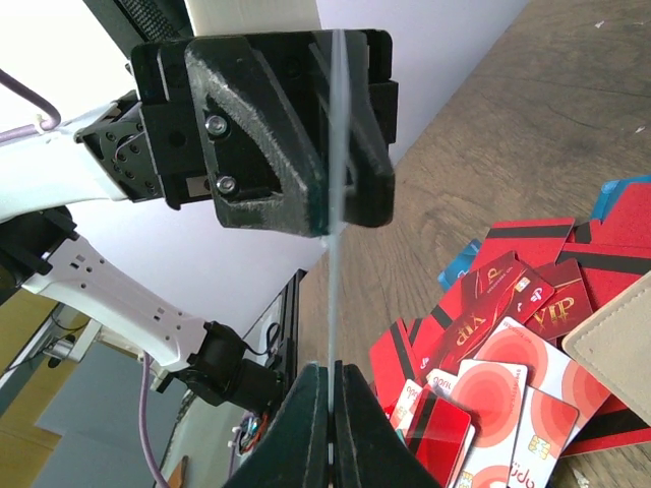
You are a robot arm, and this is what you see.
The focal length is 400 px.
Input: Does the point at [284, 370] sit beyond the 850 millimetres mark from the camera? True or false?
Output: false
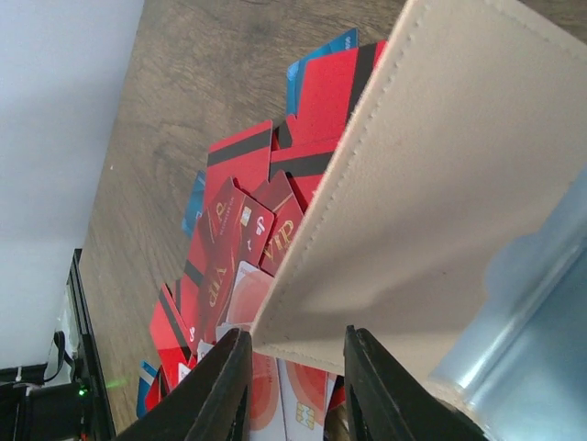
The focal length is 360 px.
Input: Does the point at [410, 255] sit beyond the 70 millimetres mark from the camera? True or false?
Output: true
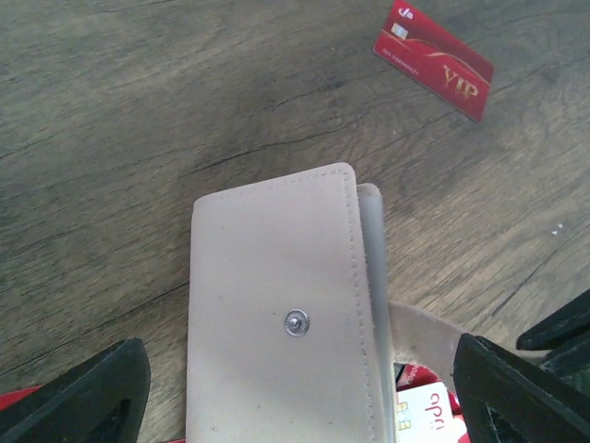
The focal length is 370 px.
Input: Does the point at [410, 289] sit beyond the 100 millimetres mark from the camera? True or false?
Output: true
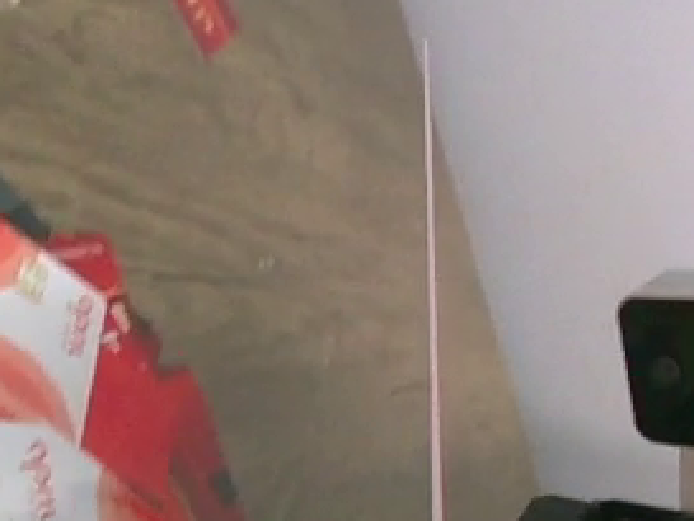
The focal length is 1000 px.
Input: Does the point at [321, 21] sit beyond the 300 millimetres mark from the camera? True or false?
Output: true
